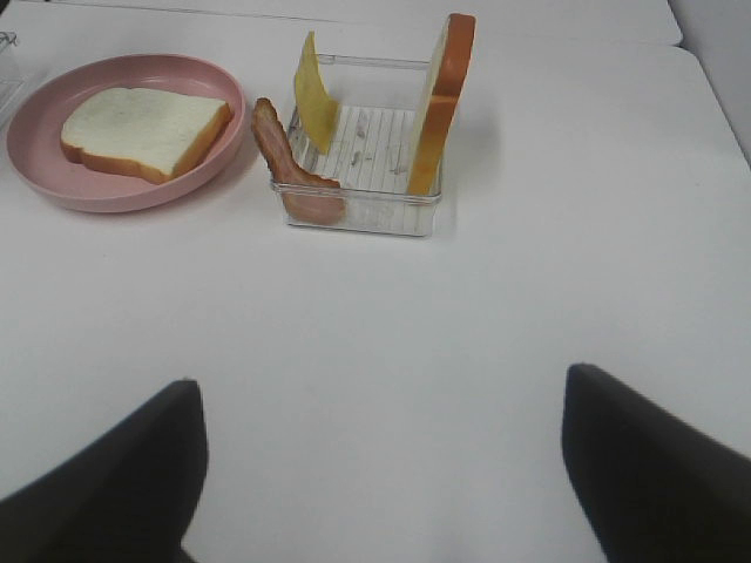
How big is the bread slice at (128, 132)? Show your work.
Actual size ≈ 12.6 cm
Opposite edges: (65, 122), (210, 145)
Size in pixels = sqrt((210 - 65)^2 + (145 - 122)^2) = 147 px
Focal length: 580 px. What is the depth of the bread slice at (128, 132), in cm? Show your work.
Distance = focal length * actual size / size in pixels = 580 * 12.6 / 147 = 49.7 cm
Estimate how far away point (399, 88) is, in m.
0.570
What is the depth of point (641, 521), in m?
0.089
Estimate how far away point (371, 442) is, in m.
0.365
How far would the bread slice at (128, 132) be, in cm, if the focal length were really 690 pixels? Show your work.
Distance = focal length * actual size / size in pixels = 690 * 12.6 / 147 = 59.1 cm
